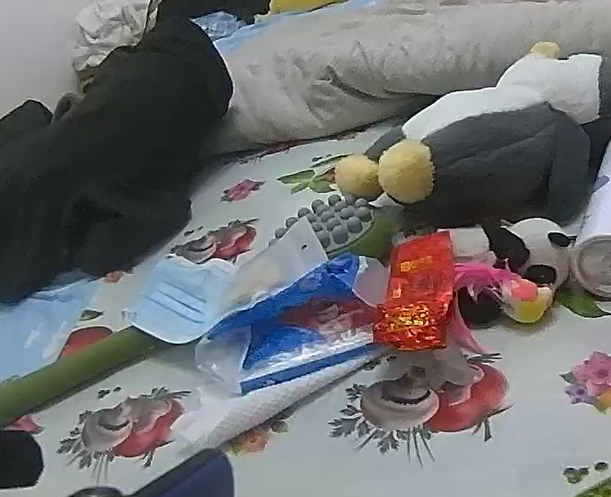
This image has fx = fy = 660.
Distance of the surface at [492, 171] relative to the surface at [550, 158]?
about 73 mm
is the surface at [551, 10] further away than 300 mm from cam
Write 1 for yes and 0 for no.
1
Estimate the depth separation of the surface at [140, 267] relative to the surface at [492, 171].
about 244 mm
